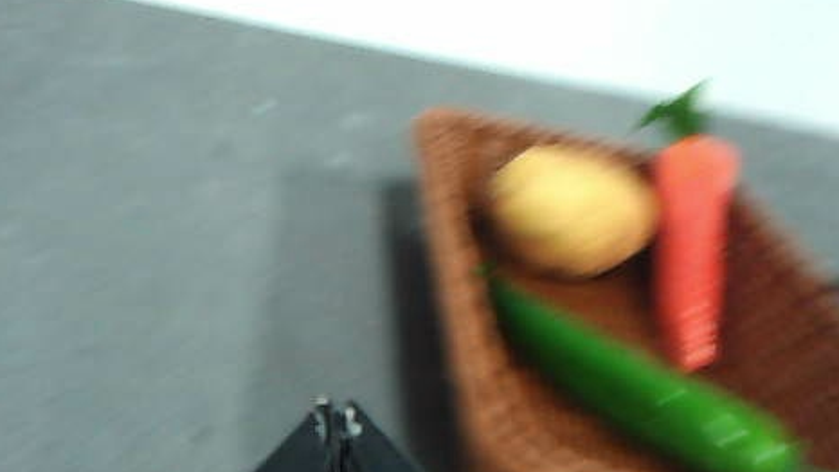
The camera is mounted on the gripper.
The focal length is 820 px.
Which way must the camera pan, right or left, for the red-orange carrot to arrive at the middle of the frame?
(a) left
(b) right
b
Sweeping left in the camera image, does the gripper travel away from or toward the yellow-brown potato?
(a) toward
(b) away from
b
